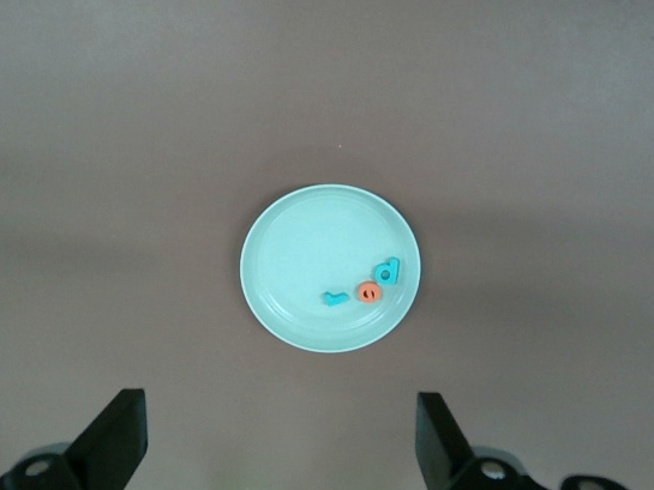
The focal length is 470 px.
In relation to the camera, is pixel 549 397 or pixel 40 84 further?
pixel 549 397

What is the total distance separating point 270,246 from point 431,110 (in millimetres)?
226

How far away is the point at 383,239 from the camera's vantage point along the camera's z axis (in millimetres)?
520

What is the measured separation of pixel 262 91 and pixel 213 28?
78 mm

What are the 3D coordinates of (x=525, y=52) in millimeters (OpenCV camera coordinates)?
(201, -196, 468)

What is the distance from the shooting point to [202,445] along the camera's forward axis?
612 millimetres

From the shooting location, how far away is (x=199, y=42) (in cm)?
46.1

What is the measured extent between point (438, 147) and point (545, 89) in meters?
0.12

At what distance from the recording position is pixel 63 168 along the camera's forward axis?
498mm

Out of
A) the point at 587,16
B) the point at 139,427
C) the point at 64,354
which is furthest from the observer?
the point at 64,354

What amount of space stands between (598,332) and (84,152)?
62.7 cm

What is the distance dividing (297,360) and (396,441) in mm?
175

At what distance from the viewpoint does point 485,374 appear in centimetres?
57.9

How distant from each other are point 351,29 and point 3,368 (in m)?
0.58

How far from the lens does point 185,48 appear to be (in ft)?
1.52

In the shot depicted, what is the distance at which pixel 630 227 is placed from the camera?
524 millimetres

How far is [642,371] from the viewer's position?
58.0 centimetres

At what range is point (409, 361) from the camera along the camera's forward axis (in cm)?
57.3

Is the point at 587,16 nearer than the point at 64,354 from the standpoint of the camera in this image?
Yes

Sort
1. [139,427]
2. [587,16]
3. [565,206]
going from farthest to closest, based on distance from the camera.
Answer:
[565,206] > [587,16] > [139,427]

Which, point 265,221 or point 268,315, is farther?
point 268,315

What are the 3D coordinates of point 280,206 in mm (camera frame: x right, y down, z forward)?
(-50, -41, 497)

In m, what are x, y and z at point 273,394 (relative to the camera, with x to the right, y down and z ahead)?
(-0.068, 0.189, 0.588)
